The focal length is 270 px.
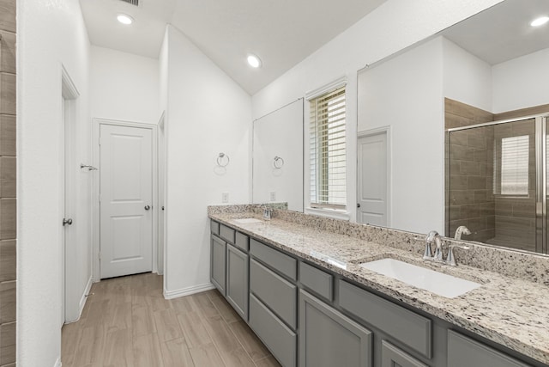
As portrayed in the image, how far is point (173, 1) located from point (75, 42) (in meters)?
0.95

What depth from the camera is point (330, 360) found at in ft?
4.38

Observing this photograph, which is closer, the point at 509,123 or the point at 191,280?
the point at 509,123

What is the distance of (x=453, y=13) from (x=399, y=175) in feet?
2.90

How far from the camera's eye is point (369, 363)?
1.11 metres

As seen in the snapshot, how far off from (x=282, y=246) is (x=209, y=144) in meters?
1.90

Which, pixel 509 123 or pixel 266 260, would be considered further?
pixel 266 260

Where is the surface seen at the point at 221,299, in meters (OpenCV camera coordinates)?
(-0.57, 1.26, 2.95)

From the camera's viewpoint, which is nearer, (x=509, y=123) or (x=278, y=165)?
(x=509, y=123)

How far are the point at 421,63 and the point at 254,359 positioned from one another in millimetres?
2233

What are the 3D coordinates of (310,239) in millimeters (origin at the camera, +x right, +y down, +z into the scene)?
(254, 389, 1892)

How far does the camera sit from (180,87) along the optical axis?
2984 millimetres

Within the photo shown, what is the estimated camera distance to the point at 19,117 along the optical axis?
123 cm

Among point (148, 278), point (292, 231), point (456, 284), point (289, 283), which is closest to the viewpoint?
point (456, 284)

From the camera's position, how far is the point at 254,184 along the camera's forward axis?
3.39 metres

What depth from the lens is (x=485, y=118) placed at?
4.24 feet

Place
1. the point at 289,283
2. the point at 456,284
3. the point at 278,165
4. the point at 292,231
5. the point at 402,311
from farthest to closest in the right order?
the point at 278,165 > the point at 292,231 > the point at 289,283 > the point at 456,284 > the point at 402,311

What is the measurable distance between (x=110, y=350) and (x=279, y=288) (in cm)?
144

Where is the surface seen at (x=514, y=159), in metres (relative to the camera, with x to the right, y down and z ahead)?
(1.05, -0.11, 1.19)

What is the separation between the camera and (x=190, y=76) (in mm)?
3045

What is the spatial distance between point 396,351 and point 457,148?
101cm

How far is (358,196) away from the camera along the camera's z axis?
1946mm

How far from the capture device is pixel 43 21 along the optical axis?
1.51 metres
